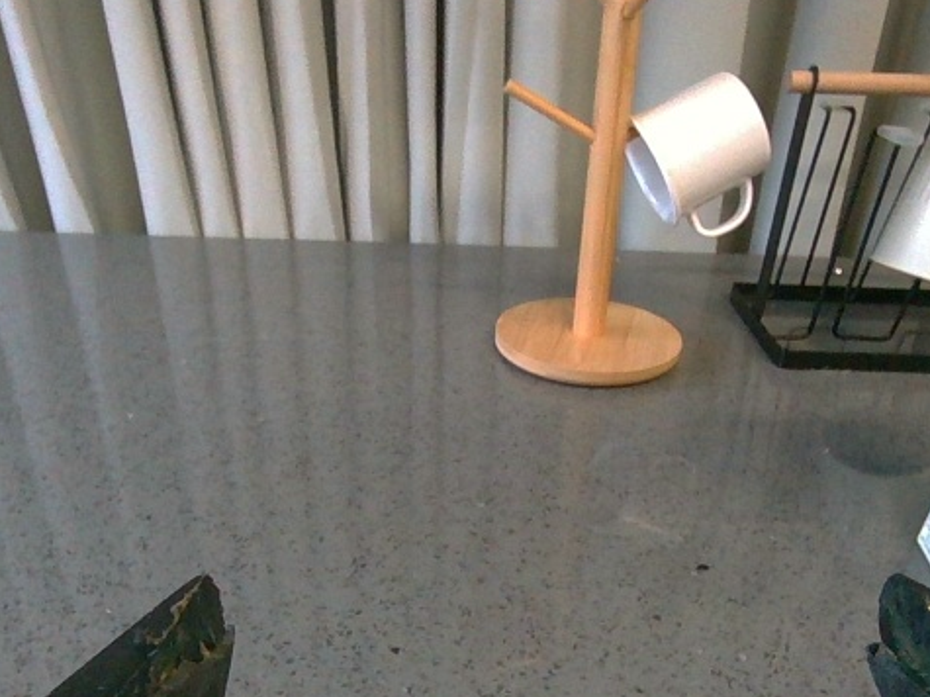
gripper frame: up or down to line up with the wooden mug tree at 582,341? Down
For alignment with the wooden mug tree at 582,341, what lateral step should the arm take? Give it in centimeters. Right: 6.8cm
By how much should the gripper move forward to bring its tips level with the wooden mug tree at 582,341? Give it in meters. 0.402m
